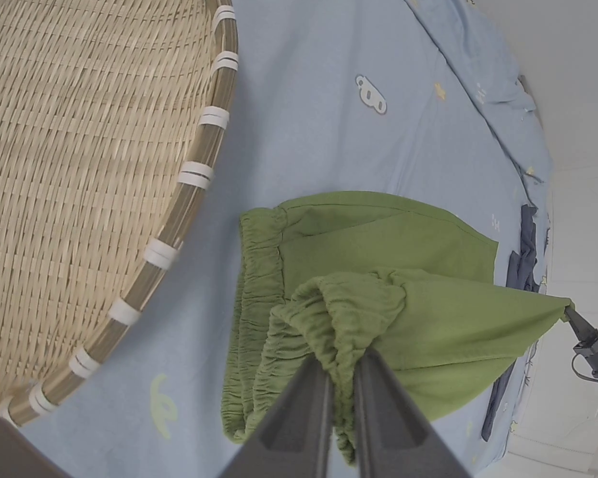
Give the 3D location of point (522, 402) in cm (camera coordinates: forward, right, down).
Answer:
(57.0, 77.2, 61.7)

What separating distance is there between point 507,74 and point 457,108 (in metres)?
0.27

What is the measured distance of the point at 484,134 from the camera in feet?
1.25

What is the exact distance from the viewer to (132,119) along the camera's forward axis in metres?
0.13

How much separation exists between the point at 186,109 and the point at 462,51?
52.3cm

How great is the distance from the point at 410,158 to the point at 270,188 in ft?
0.59

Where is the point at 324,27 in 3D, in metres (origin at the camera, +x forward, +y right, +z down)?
(0.206, 0.019, -0.220)

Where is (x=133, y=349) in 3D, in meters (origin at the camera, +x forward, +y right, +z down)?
(0.140, -0.108, 0.071)

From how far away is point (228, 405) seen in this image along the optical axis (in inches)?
5.88

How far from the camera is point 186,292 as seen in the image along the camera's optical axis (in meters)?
0.16

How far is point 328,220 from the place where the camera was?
193 millimetres

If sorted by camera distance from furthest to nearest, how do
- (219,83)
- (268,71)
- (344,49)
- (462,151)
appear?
(462,151) > (344,49) > (268,71) > (219,83)

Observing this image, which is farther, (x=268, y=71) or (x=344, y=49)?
(x=344, y=49)

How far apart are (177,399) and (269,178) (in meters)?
0.17

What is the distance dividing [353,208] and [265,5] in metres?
0.21

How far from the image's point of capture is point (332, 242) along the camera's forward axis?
0.19 meters

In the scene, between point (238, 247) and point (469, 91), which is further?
point (469, 91)

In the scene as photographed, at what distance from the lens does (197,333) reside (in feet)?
0.52

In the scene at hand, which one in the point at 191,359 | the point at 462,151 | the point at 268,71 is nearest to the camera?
the point at 191,359

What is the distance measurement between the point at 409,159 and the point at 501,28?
2.378ft

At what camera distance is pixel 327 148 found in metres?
0.21

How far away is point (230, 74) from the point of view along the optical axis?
0.11m

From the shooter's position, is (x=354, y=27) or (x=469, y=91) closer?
(x=354, y=27)
